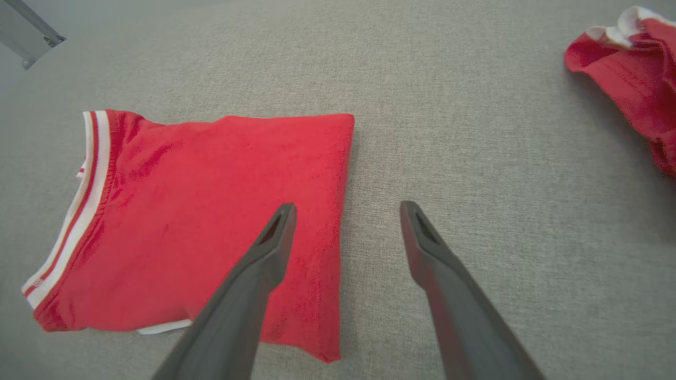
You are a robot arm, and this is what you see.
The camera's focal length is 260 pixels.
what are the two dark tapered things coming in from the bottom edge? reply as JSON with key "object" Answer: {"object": "gripper fingers"}
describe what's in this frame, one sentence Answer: A wrist-camera view of a grey surface with a folded red garment with white striped trim on the left, part of another red and white cloth item at the right edge, and two dark gripper fingers reaching in from the bottom.
For the log: distance between the garment near (210, 210) and the spot at (529, 86)? Reply in plain English. Answer: 24.8 cm or so.
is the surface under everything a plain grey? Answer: Yes, plain grey.
How far away does the garment near (210, 210) sit from the point where this was shot? Reply in plain English. Answer: 17.5 cm.
